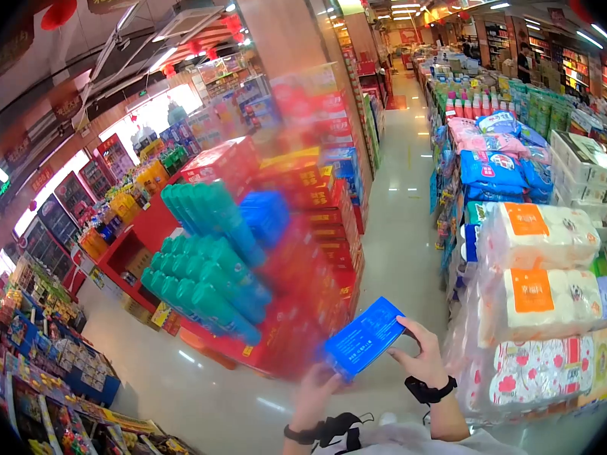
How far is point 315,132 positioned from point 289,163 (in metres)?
0.651

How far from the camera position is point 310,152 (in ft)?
3.768

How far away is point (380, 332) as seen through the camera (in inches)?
12.73

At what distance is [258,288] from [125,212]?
1.936 meters

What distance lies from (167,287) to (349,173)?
149.7cm

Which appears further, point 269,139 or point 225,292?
point 269,139

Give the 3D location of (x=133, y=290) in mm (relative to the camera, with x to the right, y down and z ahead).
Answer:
(-1845, 685, 1965)

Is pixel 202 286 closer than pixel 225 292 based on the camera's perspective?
Yes

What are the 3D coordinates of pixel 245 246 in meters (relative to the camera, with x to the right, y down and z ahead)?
(-0.162, 0.052, 0.636)

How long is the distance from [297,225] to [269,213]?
0.132m

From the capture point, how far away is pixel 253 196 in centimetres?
76.1

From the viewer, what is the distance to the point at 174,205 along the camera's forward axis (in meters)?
0.696

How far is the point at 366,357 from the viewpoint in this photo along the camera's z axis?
0.304m

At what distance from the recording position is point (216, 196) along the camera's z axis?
1.804ft

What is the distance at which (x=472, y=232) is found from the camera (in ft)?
2.532

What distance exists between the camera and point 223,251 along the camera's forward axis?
1.844 ft

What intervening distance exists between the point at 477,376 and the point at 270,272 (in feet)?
2.362

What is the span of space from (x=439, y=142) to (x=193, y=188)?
1.842m

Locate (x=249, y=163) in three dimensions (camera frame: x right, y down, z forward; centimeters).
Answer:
(-27.4, -32.2, 111.8)

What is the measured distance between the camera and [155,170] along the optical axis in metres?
2.040
